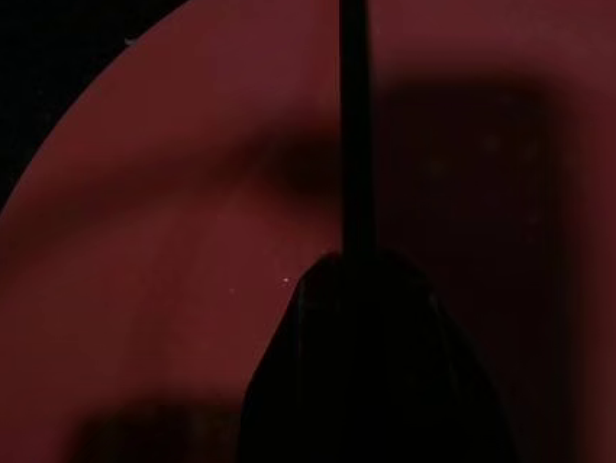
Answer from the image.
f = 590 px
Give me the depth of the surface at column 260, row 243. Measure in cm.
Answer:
12.4 cm
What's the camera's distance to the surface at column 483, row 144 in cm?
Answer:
12.1 cm
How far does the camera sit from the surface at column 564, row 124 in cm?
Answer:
12.9 cm
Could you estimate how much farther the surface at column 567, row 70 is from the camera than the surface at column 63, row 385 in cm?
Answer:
2.1 cm
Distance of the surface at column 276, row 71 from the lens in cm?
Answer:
12.6 cm
